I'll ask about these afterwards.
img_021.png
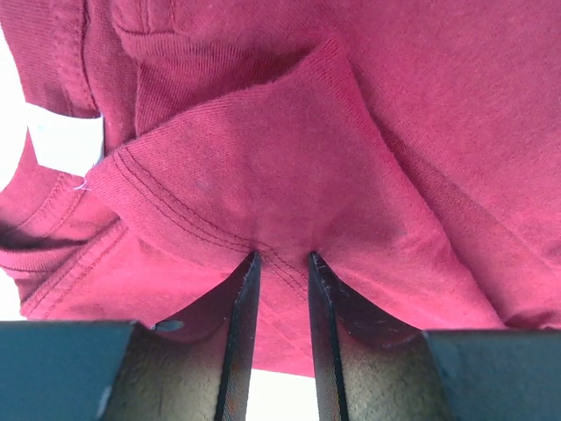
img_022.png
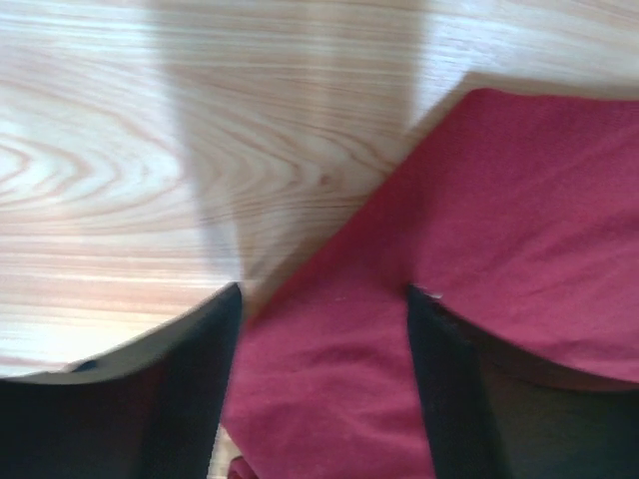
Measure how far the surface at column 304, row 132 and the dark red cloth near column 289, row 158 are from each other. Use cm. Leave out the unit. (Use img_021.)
1.1
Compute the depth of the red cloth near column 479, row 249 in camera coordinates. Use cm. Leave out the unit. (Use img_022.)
13.6
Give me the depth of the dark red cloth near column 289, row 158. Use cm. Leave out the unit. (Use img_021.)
11.2
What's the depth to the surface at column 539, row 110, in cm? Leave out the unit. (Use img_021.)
9.7
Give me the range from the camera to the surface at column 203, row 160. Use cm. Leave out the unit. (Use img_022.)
12.1
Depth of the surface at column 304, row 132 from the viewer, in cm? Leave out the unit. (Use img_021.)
10.5
